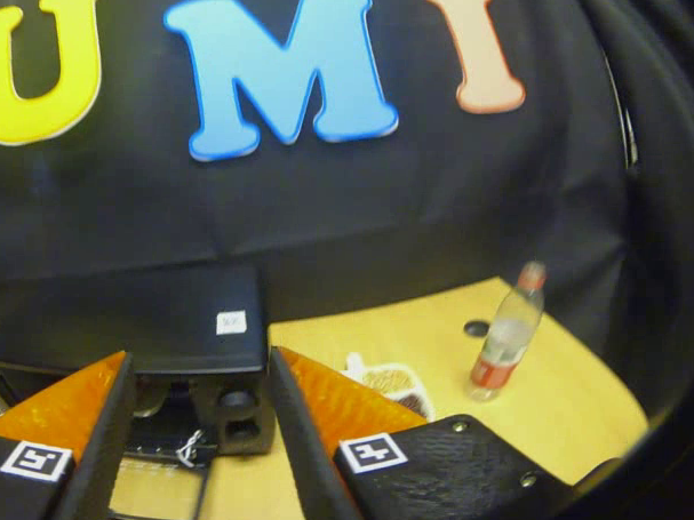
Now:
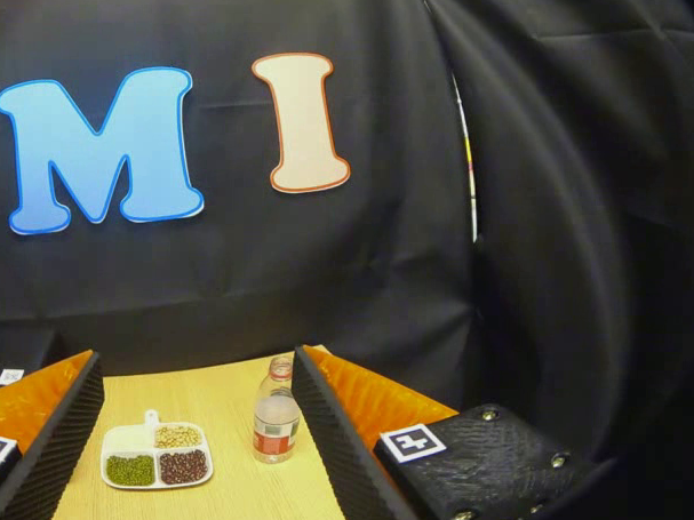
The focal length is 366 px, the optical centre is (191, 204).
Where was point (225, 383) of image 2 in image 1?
[424, 318]
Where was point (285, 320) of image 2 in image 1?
[471, 251]
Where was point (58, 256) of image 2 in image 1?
[243, 184]
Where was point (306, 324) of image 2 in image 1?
[490, 255]
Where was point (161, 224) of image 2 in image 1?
[355, 144]
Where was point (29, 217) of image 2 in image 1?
[212, 140]
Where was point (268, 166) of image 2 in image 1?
[452, 84]
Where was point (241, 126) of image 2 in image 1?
[420, 45]
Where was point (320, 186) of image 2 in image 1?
[502, 106]
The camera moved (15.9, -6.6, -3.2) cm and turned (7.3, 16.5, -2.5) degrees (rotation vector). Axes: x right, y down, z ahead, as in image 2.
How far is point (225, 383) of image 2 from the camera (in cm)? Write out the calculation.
In image 1: (424, 318)
Lens distortion: too large to triangulate
Depth by eye ≈ 60.2 cm
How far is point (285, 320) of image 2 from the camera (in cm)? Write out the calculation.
In image 1: (471, 251)
Lens distortion: too large to triangulate
Depth by eye ≈ 67.4 cm
